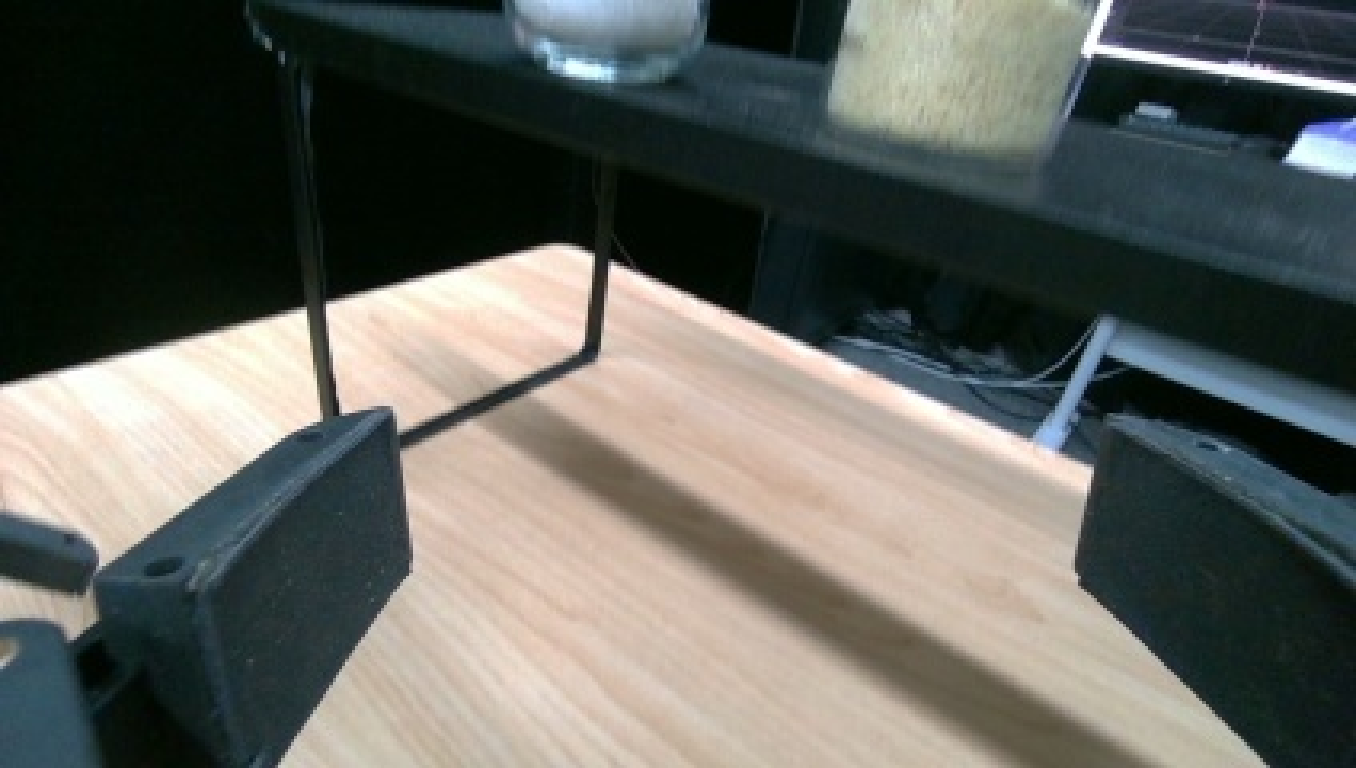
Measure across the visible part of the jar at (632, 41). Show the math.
True size ≈ 5.4 cm
Endpoints: (516, 41), (701, 41)
Size in pixels = 701 - 516 = 185 px
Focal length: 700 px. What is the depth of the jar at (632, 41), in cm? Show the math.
Depth = focal length * true size / size in pixels = 700 * 5.4 / 185 = 20.4 cm
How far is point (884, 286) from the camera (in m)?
2.191
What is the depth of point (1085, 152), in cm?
20.2
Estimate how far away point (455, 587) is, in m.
0.307
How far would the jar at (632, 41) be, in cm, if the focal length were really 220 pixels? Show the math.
Depth = focal length * true size / size in pixels = 220 * 5.4 / 185 = 6.4 cm
